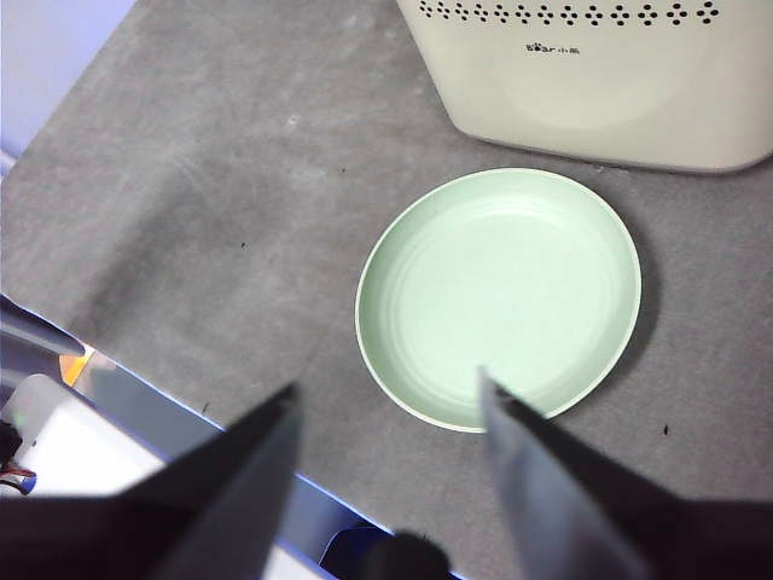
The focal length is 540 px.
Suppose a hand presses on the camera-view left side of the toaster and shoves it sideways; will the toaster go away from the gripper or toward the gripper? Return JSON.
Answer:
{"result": "away from the gripper"}
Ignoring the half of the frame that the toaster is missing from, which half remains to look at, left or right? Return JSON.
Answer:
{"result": "right"}
